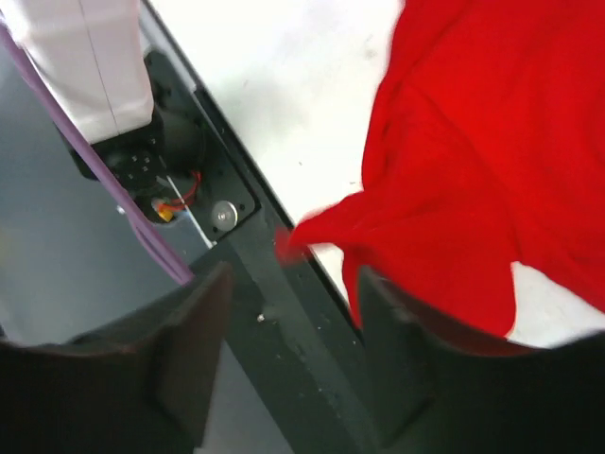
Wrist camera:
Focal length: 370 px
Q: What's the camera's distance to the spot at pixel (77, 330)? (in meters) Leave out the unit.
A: 0.488
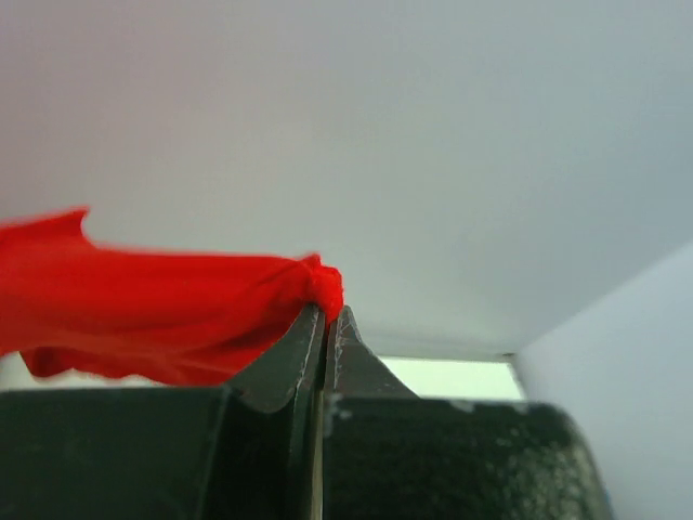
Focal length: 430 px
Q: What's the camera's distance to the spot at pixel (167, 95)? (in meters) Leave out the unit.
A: 0.314
